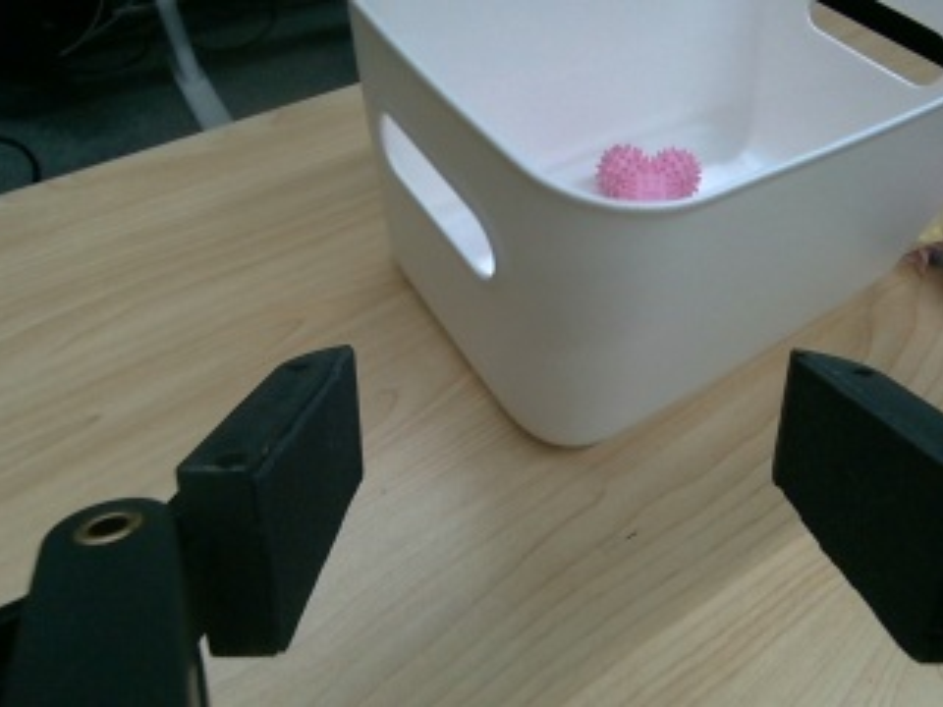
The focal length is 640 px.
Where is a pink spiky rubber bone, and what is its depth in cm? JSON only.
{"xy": [637, 178], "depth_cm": 34.7}
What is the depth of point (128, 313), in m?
0.314
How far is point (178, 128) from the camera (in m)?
1.459
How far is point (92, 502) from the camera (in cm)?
25.5
